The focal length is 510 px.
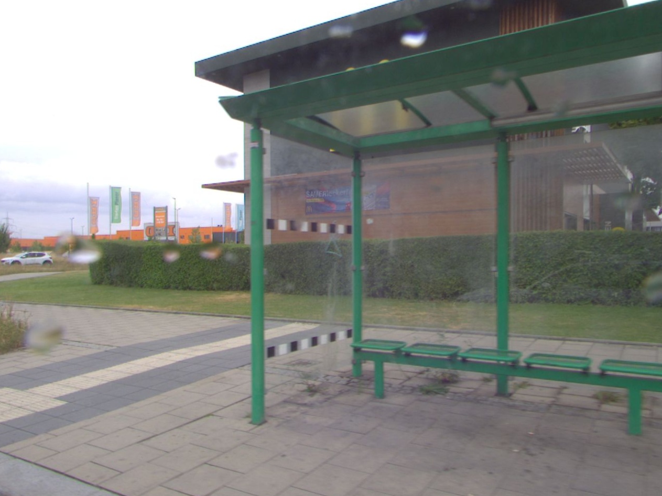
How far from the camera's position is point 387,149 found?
16.6ft

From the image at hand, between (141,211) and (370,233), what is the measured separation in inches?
2231

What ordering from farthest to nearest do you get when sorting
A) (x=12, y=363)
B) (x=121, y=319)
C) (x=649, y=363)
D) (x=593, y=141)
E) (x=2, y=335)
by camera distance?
(x=121, y=319) → (x=2, y=335) → (x=12, y=363) → (x=649, y=363) → (x=593, y=141)

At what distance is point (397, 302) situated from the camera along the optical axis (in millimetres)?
11451

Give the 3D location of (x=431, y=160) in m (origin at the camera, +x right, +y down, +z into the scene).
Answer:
(0.95, -0.79, 4.83)

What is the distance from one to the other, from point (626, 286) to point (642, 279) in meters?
0.30

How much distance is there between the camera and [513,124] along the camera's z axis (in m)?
4.10

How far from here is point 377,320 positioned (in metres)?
8.82

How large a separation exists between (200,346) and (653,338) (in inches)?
239

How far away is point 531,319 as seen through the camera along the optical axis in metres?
8.29

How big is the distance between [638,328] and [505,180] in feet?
14.0

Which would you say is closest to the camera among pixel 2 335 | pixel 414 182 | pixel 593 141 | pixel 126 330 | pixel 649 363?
pixel 593 141

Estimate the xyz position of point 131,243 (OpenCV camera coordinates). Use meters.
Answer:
(-7.11, -0.15, 18.73)

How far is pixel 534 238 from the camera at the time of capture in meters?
10.3

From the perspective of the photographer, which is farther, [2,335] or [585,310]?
[585,310]

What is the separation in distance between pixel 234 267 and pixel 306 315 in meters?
6.03

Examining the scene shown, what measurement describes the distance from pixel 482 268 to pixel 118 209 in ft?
209

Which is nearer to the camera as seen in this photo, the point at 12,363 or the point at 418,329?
the point at 12,363

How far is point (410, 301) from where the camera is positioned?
1160cm

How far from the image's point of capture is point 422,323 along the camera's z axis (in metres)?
8.35

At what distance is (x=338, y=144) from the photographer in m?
4.89

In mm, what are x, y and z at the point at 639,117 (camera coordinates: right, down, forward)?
(2376, -966, 3904)

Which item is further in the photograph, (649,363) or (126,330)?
(126,330)
